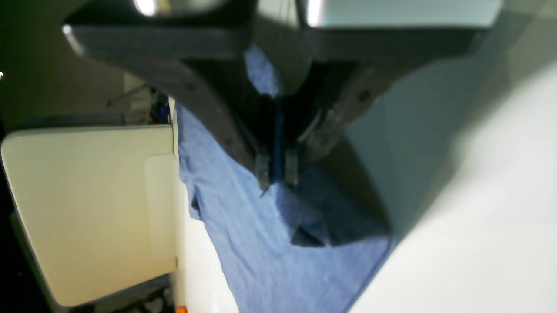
Input: i need the depth for the surface at (470, 157)
Measure in centimetres.
Output: 8.5 centimeters.
